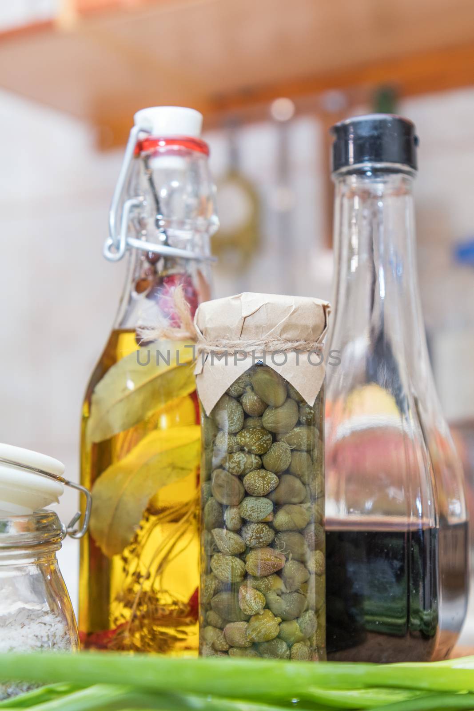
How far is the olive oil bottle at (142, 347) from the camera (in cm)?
37.0
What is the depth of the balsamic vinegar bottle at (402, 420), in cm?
35.2
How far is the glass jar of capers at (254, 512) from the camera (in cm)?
29.5
